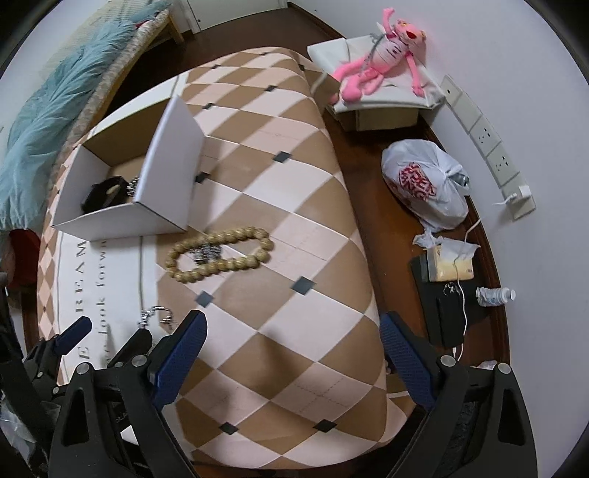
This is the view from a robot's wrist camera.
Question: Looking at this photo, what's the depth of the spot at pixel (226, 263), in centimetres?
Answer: It's about 18.0 cm away.

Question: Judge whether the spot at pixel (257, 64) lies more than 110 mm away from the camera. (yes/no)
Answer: Yes

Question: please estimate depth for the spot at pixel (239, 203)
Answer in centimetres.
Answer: Estimated at 19.5 cm.

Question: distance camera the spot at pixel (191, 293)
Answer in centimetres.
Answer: Depth: 18.1 cm.

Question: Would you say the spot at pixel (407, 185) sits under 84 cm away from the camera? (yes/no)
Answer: Yes

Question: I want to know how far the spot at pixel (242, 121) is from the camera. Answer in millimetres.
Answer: Estimated at 222 mm.

